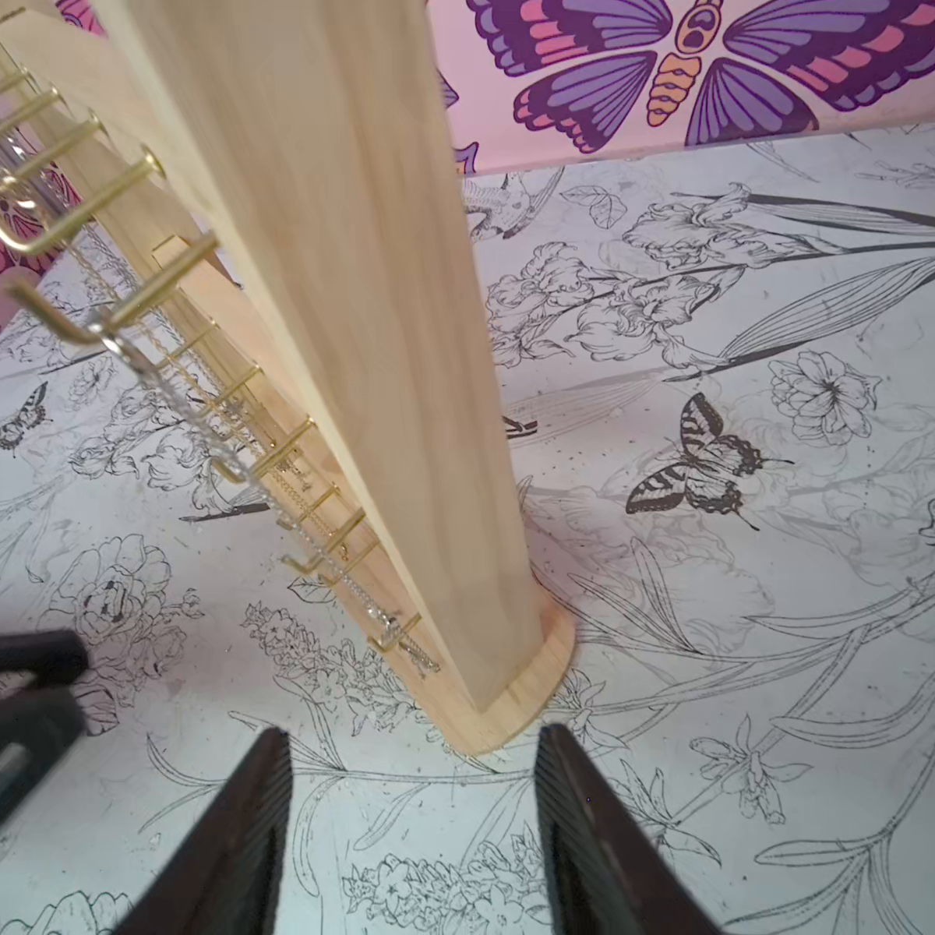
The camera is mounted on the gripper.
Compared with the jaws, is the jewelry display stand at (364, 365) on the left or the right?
Should be left.

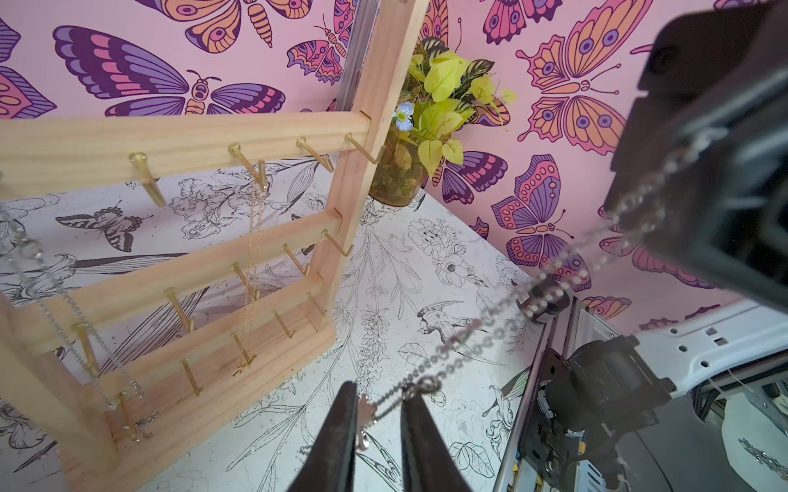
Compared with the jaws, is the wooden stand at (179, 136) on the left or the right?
Should be left.

